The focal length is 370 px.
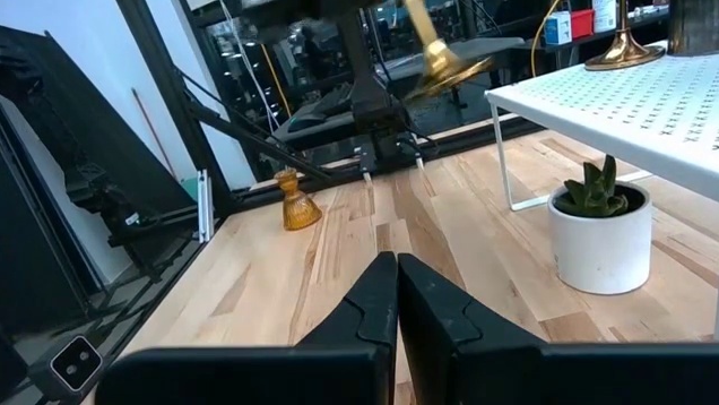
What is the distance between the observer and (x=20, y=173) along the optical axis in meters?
2.323

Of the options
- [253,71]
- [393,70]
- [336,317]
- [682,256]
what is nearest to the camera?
[336,317]

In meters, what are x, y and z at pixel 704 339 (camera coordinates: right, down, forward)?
(0.242, 0.096, 0.250)

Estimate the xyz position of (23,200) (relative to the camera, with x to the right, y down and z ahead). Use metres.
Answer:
(-2.105, -0.010, 2.317)

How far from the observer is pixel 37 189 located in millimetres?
2406

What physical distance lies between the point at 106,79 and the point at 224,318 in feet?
11.075

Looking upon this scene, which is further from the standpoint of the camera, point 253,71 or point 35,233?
point 253,71

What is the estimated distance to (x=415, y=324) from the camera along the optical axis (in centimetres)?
8.0

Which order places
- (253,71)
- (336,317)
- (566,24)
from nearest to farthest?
(336,317) → (566,24) → (253,71)

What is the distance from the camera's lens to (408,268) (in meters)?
0.092

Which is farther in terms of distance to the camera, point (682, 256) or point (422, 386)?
point (682, 256)

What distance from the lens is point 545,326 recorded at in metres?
0.299

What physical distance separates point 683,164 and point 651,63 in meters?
0.241

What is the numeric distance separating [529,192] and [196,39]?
3647mm

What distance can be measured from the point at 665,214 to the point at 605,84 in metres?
0.172

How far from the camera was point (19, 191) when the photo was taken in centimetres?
230.2

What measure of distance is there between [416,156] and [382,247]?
0.298 metres

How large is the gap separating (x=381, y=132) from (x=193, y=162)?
0.392 m

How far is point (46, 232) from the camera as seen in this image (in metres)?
2.403

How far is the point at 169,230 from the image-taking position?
2.645 ft

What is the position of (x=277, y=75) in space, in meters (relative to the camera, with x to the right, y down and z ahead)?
(-0.751, -1.166, 3.381)

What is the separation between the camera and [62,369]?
0.375 m
